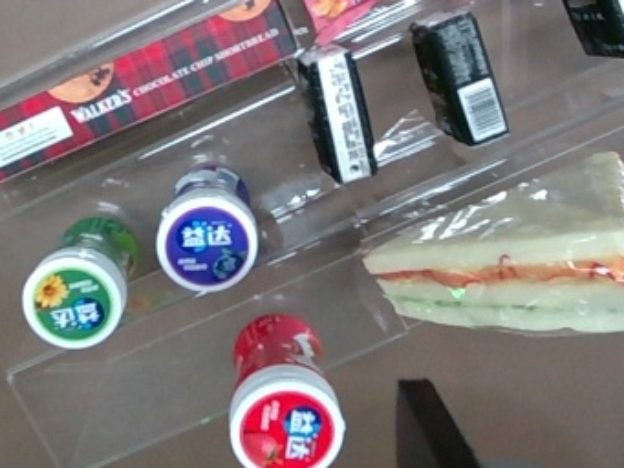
**Question:** Are my fingertips within 30 cm of the sandwich?
**Answer:** yes

